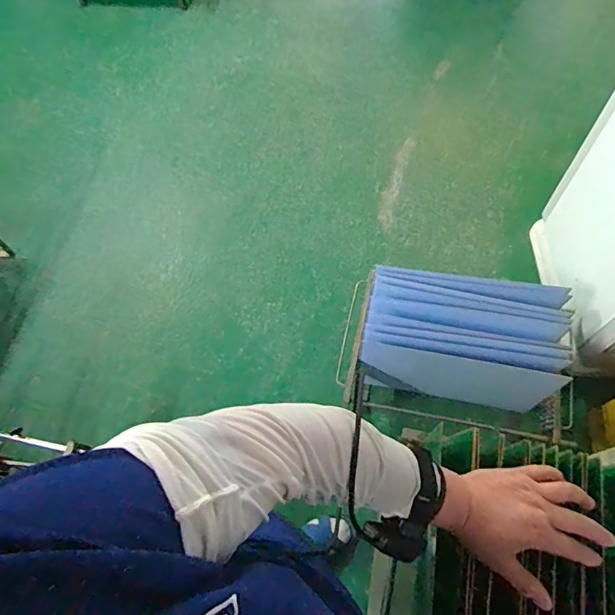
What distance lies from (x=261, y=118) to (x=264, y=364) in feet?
3.57

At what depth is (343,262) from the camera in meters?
1.79

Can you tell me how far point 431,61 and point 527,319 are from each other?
1418 mm

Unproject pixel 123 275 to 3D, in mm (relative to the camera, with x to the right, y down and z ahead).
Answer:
(-714, -125, 1853)

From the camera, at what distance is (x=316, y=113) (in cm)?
205.0

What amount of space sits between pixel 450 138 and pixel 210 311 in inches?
47.25

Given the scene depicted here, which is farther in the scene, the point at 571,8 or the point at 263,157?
the point at 571,8

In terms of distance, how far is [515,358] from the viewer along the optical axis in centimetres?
133.8

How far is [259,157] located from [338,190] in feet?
1.20

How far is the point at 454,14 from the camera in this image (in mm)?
2284

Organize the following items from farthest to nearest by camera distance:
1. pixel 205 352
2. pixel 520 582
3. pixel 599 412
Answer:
pixel 205 352 > pixel 599 412 > pixel 520 582

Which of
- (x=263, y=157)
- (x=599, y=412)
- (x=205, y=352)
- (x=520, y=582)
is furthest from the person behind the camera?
(x=263, y=157)

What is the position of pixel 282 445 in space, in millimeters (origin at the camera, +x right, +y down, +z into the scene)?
(-19, 106, 367)

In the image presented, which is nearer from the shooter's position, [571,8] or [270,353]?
[270,353]

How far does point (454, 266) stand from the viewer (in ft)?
5.78

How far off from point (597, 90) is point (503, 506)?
7.240 ft

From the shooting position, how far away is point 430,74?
2.13 metres

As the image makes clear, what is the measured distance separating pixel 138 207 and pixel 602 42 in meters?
2.18

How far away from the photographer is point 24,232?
1.90 meters

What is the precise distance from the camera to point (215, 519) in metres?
0.28

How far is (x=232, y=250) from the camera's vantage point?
1819 mm

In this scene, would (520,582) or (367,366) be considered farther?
(367,366)

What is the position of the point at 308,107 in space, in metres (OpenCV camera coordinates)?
(0.005, -0.865, 2.062)
